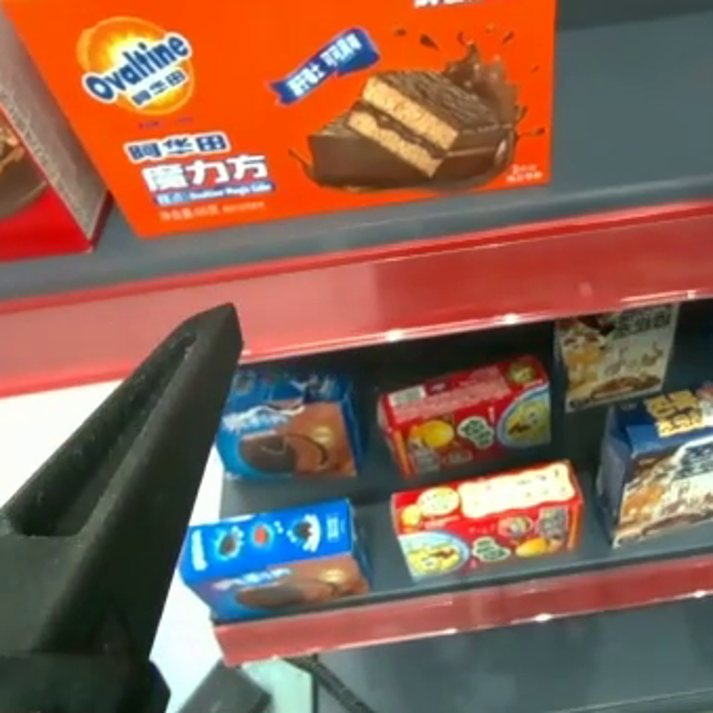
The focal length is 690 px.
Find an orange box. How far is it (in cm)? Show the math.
Position in the image: (268, 104)
Edges: (66, 112), (549, 112)
Size in pixels = 549 − 66 = 483 px
True size ≈ 15.9 cm
Distance from the camera = focal length × true size / size in pixels = 690 × 15.9 / 483 = 22.7 cm
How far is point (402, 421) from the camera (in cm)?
55.2
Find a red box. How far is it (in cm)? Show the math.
Position in the image: (467, 415)
Edges: (386, 437), (547, 396)
Size in pixels = √((547 − 386)² + (437 − 396)²) = 166 px
True size ≈ 13.6 cm
Distance from the camera = focal length × true size / size in pixels = 690 × 13.6 / 166 = 56.5 cm
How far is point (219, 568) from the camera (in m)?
0.49
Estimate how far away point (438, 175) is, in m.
0.25
